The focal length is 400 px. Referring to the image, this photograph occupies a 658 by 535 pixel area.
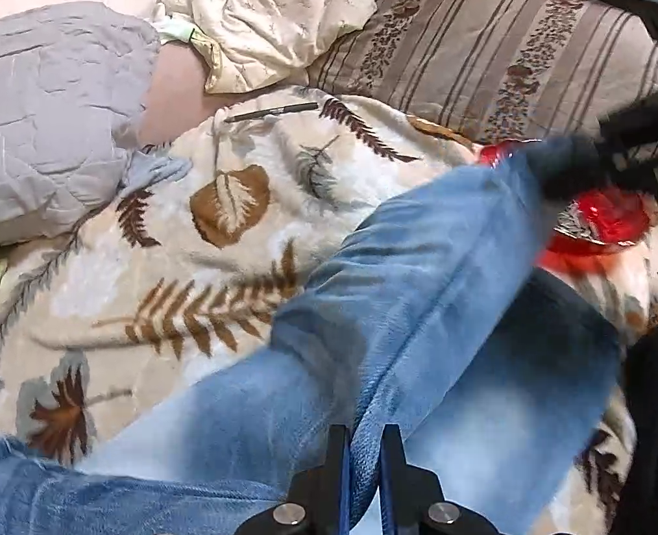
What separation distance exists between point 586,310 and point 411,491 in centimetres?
25.2

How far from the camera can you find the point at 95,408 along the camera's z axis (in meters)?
0.246

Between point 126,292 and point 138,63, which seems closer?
point 126,292

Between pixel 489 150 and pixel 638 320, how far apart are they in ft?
0.817

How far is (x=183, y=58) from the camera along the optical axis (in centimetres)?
60.9

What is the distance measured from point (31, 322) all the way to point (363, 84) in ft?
2.020

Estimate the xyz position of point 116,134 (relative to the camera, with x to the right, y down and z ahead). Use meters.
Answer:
(-0.267, -0.178, 0.434)

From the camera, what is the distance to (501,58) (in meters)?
0.506

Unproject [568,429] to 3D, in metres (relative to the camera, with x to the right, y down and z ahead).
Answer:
(0.151, 0.097, 0.202)

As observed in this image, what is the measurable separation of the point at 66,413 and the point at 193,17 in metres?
0.710

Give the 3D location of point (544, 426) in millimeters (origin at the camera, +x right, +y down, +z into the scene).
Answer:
(133, 94, 205)

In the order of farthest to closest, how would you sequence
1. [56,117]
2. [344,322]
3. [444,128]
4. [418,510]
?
[444,128]
[56,117]
[344,322]
[418,510]

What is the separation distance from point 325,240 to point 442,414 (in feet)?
0.512

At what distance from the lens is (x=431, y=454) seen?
199 millimetres

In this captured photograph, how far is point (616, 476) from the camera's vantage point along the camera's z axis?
0.651ft

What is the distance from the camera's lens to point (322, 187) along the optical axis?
1.325 feet

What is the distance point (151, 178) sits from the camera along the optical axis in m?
0.481

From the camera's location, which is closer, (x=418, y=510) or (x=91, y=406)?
(x=418, y=510)

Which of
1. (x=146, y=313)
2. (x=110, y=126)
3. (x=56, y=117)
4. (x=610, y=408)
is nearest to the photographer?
(x=610, y=408)

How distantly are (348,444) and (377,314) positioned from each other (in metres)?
0.049

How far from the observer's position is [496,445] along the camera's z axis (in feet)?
0.655

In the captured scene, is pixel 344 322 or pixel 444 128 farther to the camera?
pixel 444 128

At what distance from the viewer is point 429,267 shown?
0.148 m
